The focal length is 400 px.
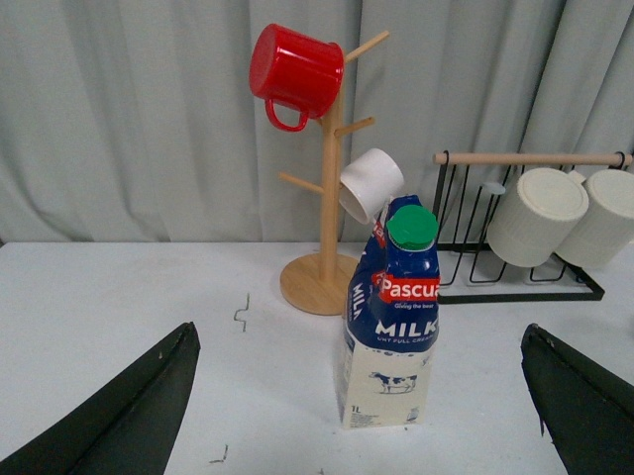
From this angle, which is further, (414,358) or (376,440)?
(376,440)

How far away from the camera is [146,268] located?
1.858 feet

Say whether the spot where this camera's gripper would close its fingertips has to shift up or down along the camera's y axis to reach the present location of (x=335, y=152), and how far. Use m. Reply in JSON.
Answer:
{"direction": "up", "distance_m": 0.120}

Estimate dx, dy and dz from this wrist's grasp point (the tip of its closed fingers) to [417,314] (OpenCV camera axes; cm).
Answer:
(5.9, 2.7, 16.7)

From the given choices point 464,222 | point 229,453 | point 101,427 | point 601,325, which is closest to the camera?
point 101,427

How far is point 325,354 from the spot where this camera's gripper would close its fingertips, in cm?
34.7

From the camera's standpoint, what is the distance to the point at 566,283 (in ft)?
1.78

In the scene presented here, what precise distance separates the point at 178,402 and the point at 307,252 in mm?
520

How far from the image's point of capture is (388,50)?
0.45 m

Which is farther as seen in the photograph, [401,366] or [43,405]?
[43,405]

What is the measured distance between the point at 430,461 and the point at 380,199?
277 millimetres

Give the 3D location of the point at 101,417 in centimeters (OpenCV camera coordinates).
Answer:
(-3.7, 3.0, 6.7)

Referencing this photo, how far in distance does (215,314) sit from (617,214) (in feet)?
1.53

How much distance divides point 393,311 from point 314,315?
0.23 m

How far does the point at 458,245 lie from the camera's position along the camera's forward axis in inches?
24.28

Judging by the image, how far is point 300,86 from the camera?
1.188ft

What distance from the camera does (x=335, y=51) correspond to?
370 millimetres

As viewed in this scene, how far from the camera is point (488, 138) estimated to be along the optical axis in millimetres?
525

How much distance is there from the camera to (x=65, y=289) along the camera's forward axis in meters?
0.52

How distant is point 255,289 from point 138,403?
460 mm

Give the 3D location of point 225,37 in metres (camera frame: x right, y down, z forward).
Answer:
(-0.105, -0.236, 0.448)

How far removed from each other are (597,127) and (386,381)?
18.19 inches

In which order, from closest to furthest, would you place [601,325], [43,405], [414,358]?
[414,358] → [43,405] → [601,325]

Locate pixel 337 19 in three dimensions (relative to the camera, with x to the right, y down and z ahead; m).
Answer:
(0.022, -0.251, 0.439)

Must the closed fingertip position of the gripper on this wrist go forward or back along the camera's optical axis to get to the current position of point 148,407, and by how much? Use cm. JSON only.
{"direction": "back", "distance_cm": 2.6}

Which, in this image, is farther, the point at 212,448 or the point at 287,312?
the point at 287,312

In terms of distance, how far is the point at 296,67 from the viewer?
352 mm
